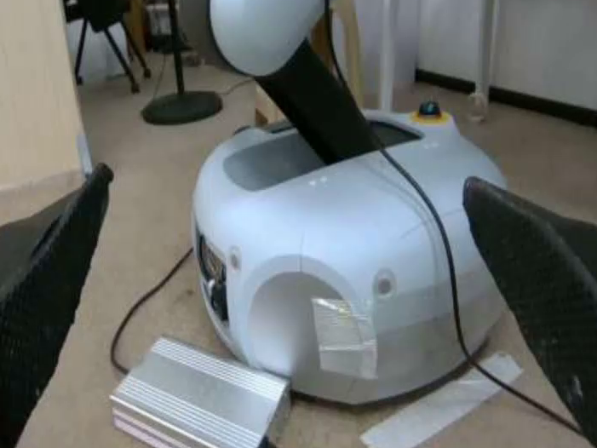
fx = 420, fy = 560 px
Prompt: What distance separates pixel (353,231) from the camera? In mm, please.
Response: Close to 570 mm.

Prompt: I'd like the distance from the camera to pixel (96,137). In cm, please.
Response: Somewhere near 169.9 cm.

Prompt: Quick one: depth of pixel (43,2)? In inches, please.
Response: Its depth is about 48.3 in.

